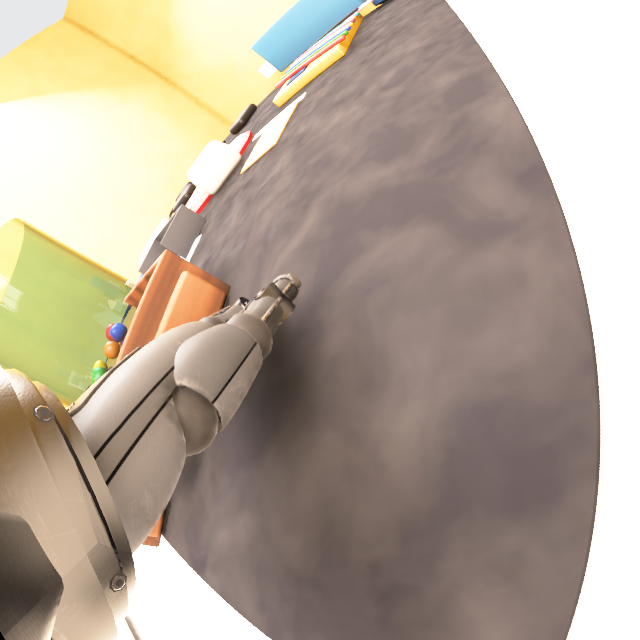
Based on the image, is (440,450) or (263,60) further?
(263,60)

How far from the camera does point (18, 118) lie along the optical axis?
110.3 cm

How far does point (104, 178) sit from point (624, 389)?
86.00 inches

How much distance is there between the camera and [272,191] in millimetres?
312

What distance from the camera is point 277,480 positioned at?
133 mm

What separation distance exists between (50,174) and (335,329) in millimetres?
2077

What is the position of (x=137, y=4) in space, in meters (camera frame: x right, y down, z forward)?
(-1.248, -2.157, 1.249)

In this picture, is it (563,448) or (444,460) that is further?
(444,460)

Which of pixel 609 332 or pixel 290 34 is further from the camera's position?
pixel 290 34

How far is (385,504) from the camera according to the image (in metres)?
0.094

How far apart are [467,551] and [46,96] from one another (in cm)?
258.7

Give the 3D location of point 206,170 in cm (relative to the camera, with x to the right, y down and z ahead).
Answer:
(-19.1, -25.2, 49.4)

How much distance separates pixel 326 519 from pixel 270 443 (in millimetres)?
51

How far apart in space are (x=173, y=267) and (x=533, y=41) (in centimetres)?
33.5

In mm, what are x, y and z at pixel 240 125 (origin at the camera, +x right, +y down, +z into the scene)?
(-227, -555, 809)

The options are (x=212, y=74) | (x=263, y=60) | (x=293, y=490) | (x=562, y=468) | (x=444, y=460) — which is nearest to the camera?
(x=562, y=468)

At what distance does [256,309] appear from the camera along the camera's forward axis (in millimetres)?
120

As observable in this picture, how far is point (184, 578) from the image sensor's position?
168mm

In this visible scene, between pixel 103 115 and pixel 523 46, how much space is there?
2366mm

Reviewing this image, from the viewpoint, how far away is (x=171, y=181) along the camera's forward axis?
186.3cm

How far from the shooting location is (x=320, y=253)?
19.0cm

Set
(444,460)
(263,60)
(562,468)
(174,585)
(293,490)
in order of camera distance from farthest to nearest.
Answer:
(263,60) > (174,585) > (293,490) > (444,460) > (562,468)

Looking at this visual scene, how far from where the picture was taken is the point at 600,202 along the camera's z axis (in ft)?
0.295
